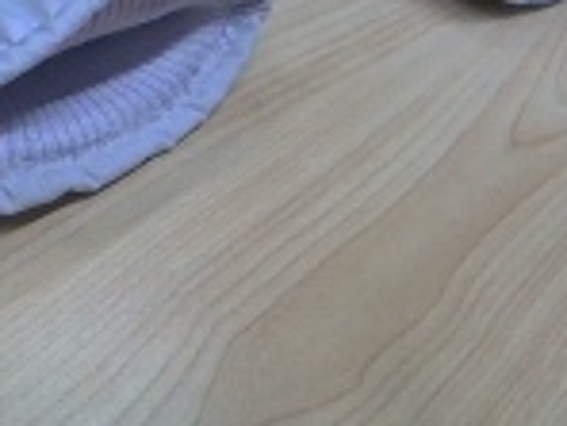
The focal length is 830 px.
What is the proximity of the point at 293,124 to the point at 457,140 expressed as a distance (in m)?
0.04

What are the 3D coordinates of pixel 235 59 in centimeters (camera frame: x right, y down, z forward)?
(-1.3, -4.0, 21.9)

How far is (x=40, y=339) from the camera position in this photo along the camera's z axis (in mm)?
151

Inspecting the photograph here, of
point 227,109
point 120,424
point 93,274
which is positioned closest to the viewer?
point 120,424

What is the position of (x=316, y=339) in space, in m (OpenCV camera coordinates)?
(0.005, 0.024, 0.168)

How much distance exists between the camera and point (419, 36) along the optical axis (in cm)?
26.8

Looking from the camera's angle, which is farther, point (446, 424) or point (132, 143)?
point (132, 143)

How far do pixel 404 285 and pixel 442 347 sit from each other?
16 millimetres

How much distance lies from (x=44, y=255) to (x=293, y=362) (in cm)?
5.4

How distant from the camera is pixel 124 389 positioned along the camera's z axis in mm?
148

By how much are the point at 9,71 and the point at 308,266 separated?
2.94 inches

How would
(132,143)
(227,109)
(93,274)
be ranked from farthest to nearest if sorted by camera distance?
1. (227,109)
2. (132,143)
3. (93,274)

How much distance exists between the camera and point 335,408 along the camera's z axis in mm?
157

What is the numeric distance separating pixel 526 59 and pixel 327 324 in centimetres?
13.6

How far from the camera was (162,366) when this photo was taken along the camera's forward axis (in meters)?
0.15

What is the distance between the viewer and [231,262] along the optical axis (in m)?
0.18

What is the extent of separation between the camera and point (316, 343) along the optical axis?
0.17 metres

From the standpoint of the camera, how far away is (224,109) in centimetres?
21.9

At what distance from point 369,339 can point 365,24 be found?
128 mm

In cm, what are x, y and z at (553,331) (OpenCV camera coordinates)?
(5.2, 2.3, 18.5)

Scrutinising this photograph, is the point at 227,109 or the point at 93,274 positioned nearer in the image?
the point at 93,274

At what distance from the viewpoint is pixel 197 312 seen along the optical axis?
16.5 centimetres

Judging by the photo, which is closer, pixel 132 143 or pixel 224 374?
pixel 224 374
